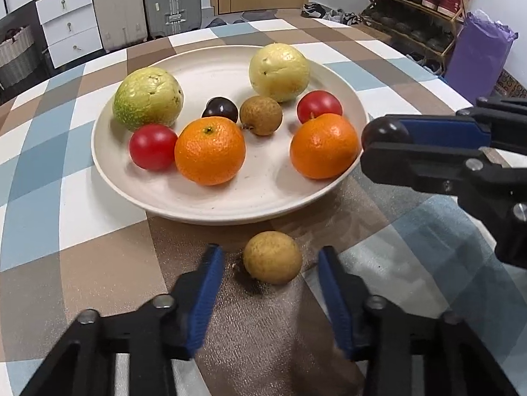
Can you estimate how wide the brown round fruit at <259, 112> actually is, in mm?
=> 29 mm
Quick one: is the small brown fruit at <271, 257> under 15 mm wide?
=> No
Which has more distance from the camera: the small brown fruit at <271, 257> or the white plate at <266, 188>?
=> The white plate is further away.
